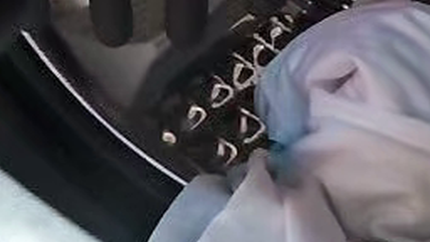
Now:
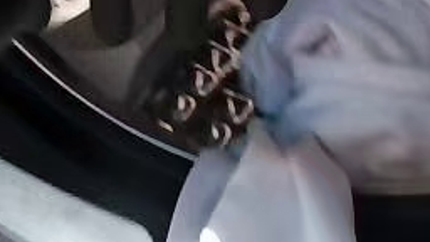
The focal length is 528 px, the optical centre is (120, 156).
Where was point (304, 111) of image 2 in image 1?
[313, 153]
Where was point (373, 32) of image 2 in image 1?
[405, 80]
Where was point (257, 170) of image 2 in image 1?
[248, 211]
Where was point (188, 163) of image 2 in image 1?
[178, 188]
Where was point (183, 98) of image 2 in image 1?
[195, 108]
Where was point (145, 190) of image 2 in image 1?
[123, 210]
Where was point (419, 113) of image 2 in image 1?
out of view
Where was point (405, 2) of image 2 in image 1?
out of view
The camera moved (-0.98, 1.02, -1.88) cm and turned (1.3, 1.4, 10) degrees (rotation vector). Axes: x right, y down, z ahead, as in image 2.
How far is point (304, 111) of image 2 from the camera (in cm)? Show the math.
Same point in image 1: (313, 153)
Lens distortion: small
Without the rotation = (313, 153) rotated by (-1.3, -1.4, -10) degrees = (296, 133)
Disparity in y = 133 - 111 = 22 px
Pixels from centre = 133 - 156 = -23 px
Depth = (focal length * move down - pixels from centre * move ahead) / disparity = (528 * 1.02 - (-23) * (-1.88)) / 22 = (538.56 - 43.24) / 22 = 495.32 / 22 = 22.5 cm
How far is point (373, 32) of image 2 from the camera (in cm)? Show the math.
Same point in image 1: (405, 80)
Lens distortion: small
Without the rotation = (405, 80) rotated by (-1.3, -1.4, -10) degrees = (371, 47)
Disparity in y = 47 - 32 = 15 px
Pixels from centre = 47 - 156 = -109 px
Depth = (focal length * move down - pixels from centre * move ahead) / disparity = (528 * 1.02 - (-109) * (-1.88)) / 15 = (538.56 - 204.92) / 15 = 333.64 / 15 = 22.2 cm
